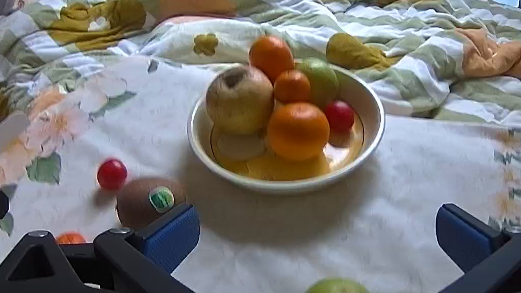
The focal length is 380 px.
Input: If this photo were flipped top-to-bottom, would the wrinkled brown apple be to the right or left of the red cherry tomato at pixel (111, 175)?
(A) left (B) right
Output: B
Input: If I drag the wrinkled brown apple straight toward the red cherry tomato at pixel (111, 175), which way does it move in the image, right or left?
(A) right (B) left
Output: B
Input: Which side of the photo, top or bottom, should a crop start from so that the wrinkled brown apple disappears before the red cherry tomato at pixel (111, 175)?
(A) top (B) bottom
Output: A
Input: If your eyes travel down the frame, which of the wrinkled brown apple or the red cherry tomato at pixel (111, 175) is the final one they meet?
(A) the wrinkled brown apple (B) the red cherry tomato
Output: B
